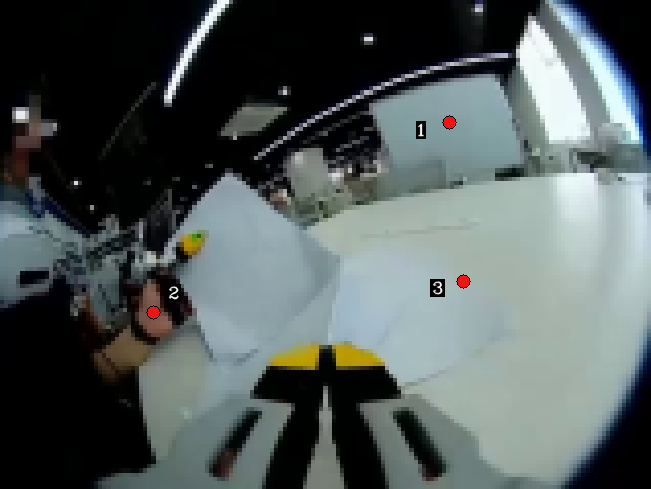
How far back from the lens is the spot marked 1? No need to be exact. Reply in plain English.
From the lens, the spot marked 1 is about 94 cm away.
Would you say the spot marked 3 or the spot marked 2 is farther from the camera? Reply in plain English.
Of the spot marked 3 and the spot marked 2, the camera is farther from the spot marked 2.
